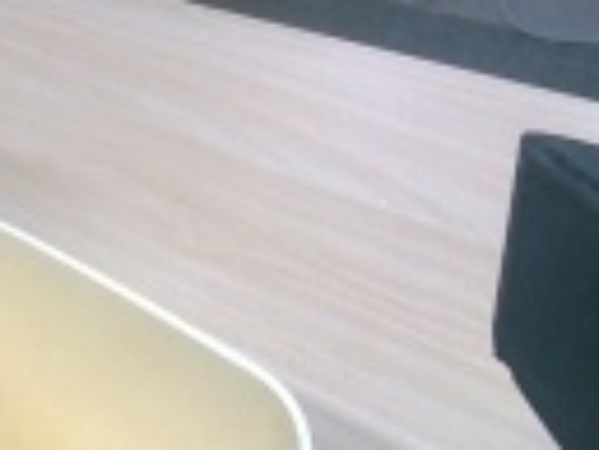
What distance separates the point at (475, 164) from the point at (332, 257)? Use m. 0.090
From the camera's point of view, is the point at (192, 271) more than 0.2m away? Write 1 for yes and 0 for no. 1
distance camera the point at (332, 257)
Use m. 0.440
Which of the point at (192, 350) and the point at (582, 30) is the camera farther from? point at (582, 30)
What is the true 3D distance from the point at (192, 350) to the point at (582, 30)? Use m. 1.737
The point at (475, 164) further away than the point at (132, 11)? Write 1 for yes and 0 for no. 0
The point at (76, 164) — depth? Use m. 0.503
